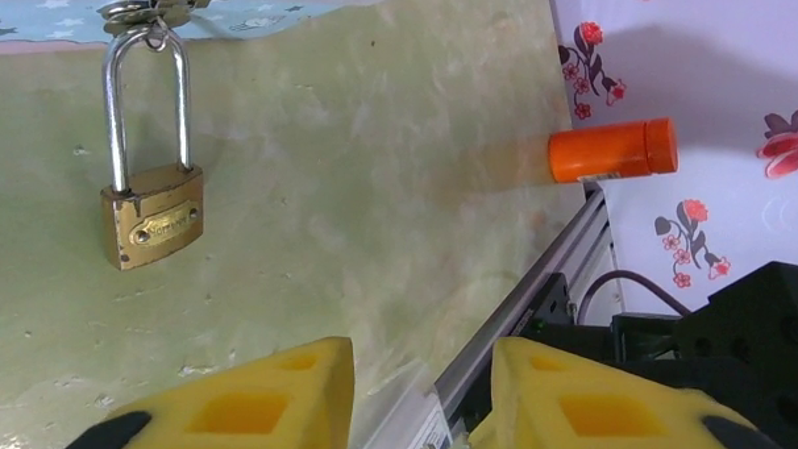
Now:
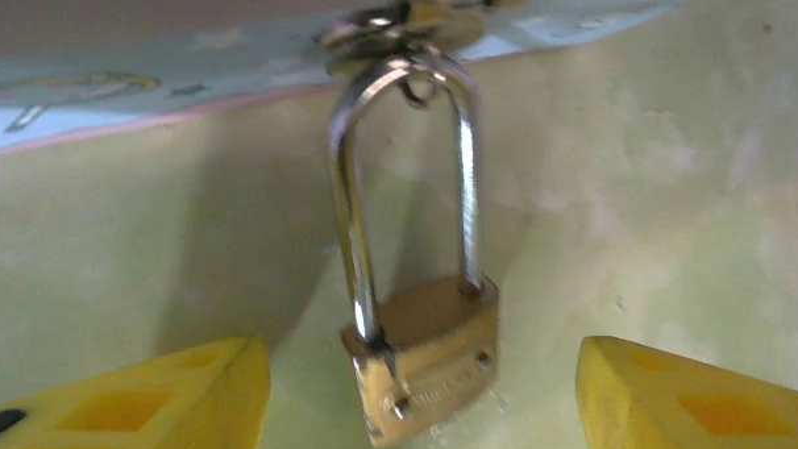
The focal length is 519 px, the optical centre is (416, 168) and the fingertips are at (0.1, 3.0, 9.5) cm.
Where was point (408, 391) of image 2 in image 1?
[148, 228]
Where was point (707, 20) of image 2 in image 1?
[336, 34]
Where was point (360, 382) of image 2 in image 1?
[116, 218]
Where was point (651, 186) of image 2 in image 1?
[301, 131]
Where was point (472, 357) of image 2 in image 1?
[187, 210]
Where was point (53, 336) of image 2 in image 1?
out of view
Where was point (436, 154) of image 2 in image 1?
[156, 98]
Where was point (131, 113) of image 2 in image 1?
out of view
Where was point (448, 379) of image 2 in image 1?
[173, 222]
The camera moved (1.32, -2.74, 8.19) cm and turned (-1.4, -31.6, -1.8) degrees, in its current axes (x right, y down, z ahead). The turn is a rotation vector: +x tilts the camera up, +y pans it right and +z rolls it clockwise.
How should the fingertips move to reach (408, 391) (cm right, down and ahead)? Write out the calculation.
Match in image 1: (148, 228)
Lens distortion: small
With the camera's turn undone = (148, 228) rotated by (1.4, 31.6, 1.8) degrees = (454, 206)
Parallax in y = 206 - 391 = -185 px
Pixels from centre = 206 - 168 = 38 px
Depth = (focal length * move down - pixels from centre * move ahead) / parallax = (519 * (-2.74) - 38 * 8.19) / (-185) = (-1422.06 - 311.22) / (-185) = -1733.28 / (-185) = 9.4 cm
Right of the camera = (x - centre x) * depth / focal length = (408 - 416) * 9.4 / 519 = -0.1 cm
Down from the camera = (y - centre y) * depth / focal length = (391 - 168) * 9.4 / 519 = 4.0 cm
Offset = (right, down, depth) - fingertips = (-0.1, 4.0, 9.4) - (0.1, 3.0, 9.5) = (-0.2, 1.0, -0.1) cm
Would closing now pinch that exact spot? yes
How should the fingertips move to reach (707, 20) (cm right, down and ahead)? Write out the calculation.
Match in image 1: (336, 34)
Lens distortion: small
With the camera's turn undone = (336, 34) rotated by (1.4, 31.6, 1.8) degrees = (640, 12)
Parallax in x = 640 - 707 = -67 px
Pixels from centre = 640 - 416 = 224 px
Depth = (focal length * move right - pixels from centre * move ahead) / parallax = (519 * 1.32 - 224 * 8.19) / (-67) = (685.08 - 1834.56) / (-67) = -1149.48 / (-67) = 17.2 cm
Right of the camera ≈ 9.8 cm
Down from the camera ≈ -5.0 cm
Offset = (right, down, depth) - fingertips = (9.8, -5.0, 17.2) - (0.1, 3.0, 9.5) = (9.7, -8.0, 7.7) cm
Would closing now pinch that exact spot? no
